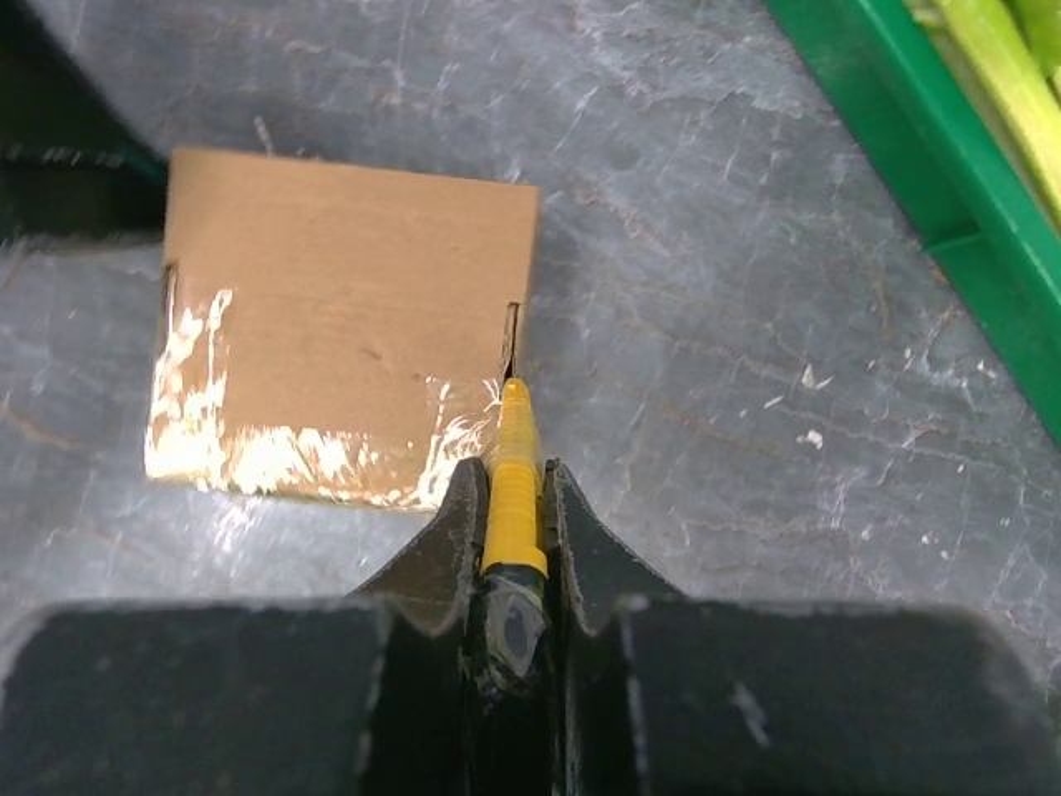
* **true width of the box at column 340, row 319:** 11 cm
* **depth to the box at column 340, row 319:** 19 cm
